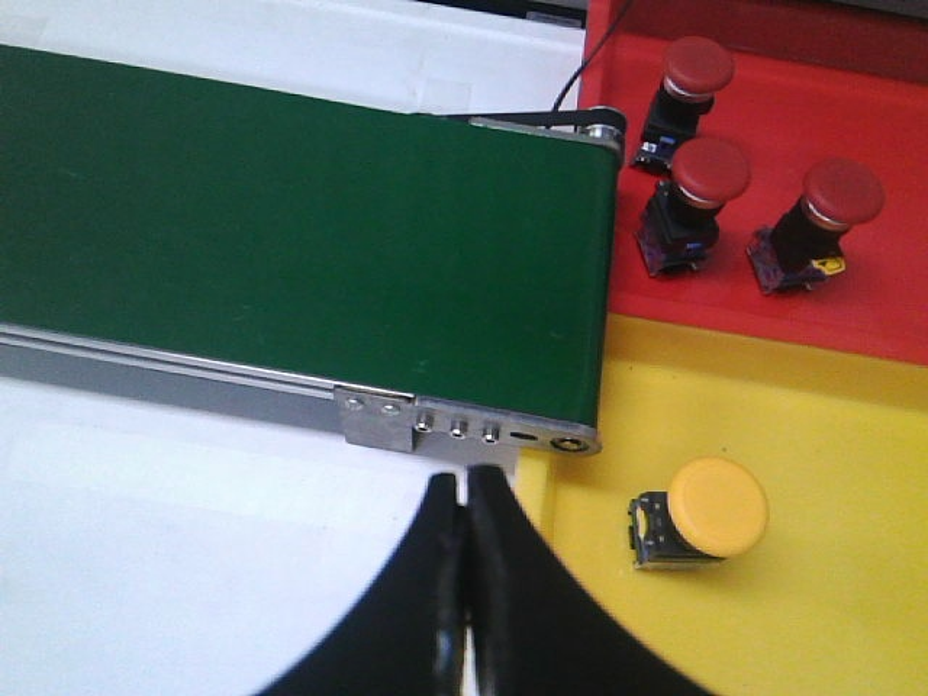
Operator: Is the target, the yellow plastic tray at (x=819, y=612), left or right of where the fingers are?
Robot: Right.
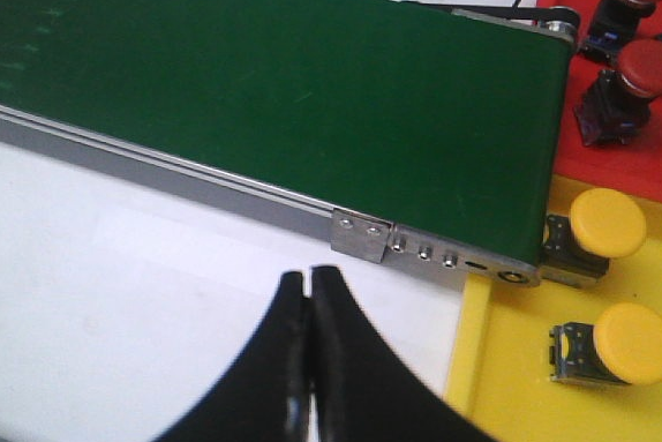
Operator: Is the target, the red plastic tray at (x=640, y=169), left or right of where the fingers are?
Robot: Right.
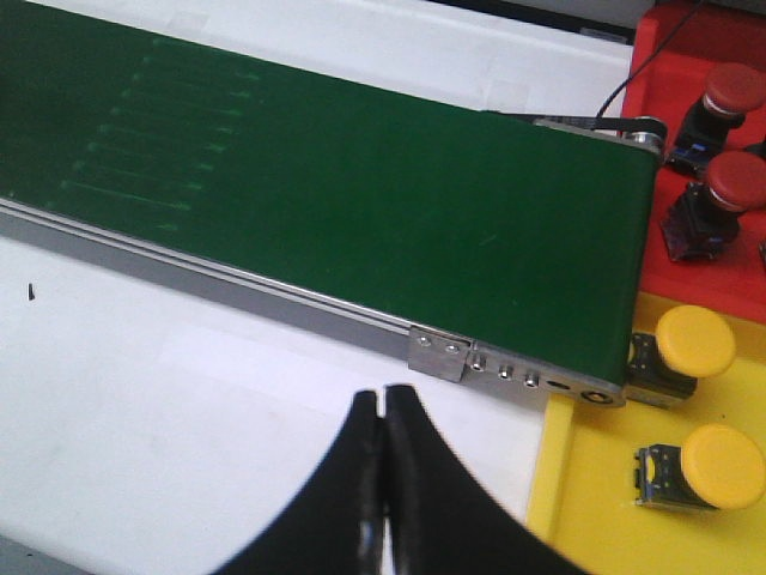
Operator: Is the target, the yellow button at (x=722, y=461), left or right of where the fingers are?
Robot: Right.
